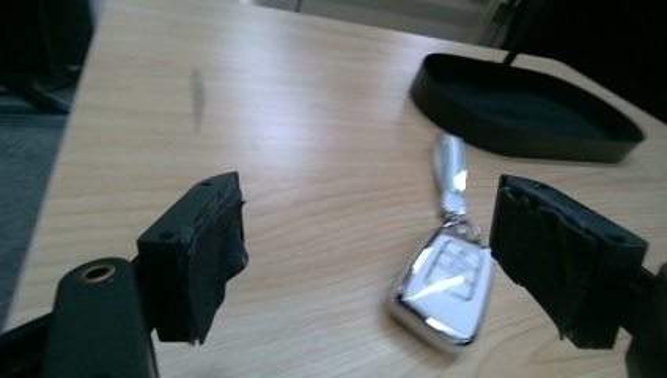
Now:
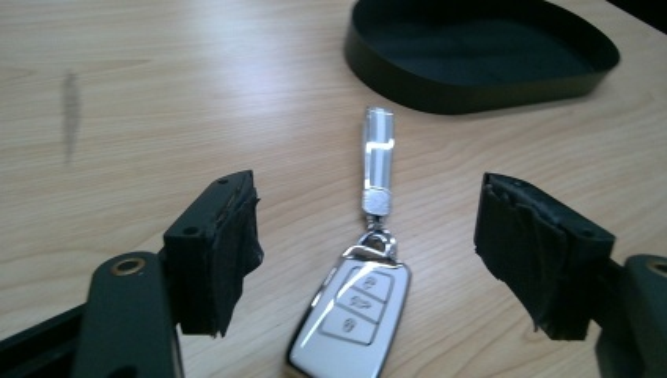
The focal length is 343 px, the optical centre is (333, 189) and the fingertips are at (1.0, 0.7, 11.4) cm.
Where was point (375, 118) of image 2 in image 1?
[449, 141]
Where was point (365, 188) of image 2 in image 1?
[445, 190]
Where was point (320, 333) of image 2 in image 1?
[426, 284]
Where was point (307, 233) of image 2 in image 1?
[396, 218]
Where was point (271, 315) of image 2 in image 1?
[369, 276]
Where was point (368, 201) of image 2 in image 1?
[449, 200]
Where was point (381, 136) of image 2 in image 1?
[455, 154]
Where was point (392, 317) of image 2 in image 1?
[484, 283]
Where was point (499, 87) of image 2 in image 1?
[548, 136]
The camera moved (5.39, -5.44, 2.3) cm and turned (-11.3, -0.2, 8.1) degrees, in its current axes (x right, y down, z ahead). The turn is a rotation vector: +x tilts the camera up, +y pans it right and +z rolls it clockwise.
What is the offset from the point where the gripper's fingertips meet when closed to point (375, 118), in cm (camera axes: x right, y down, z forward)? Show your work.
In image 1: (449, 141)
Lens distortion: small
Without the rotation = (449, 141) rotated by (11.3, 0.2, -8.1) degrees = (443, 52)
Parallax in x = 443 - 375 = 68 px
Pixels from centre = 443 - 333 = 110 px
Depth = (focal length · move right - pixels from centre · move ahead) / parallax = (343 · 5.39 - 110 · 2.3) / 68 = (1848.77 - 253) / 68 = 1595.77 / 68 = 23.5 cm
Right of the camera = (x - centre x) · depth / focal length = (375 - 333) · 23.5 / 343 = 2.9 cm
Down from the camera = (y - centre y) · depth / focal length = (118 - 189) · 23.5 / 343 = -4.9 cm
Offset = (right, down, depth) - fingertips = (2.9, -4.9, 23.5) - (1.0, 0.7, 11.4) = (1.9, -5.6, 12.1) cm
Between the fingers? no
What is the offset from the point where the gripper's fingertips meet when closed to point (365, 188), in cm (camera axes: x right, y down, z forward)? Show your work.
In image 1: (445, 190)
Lens distortion: small
Without the rotation = (445, 190) rotated by (11.3, 0.2, -8.1) degrees = (443, 105)
Parallax in y = 105 - 188 = -83 px
Pixels from centre = 105 - 189 = -84 px
Depth = (focal length · move down - pixels from centre · move ahead) / parallax = (343 · (-5.44) - (-84) · 2.3) / (-83) = (-1865.92 - (-193.2)) / (-83) = -1672.72 / (-83) = 20.2 cm
Right of the camera = (x - centre x) · depth / focal length = (365 - 333) · 20.2 / 343 = 1.9 cm
Down from the camera = (y - centre y) · depth / focal length = (188 - 189) · 20.2 / 343 = -0.1 cm
Offset = (right, down, depth) - fingertips = (1.9, -0.1, 20.2) - (1.0, 0.7, 11.4) = (0.9, -0.8, 8.8) cm
Between the fingers? no
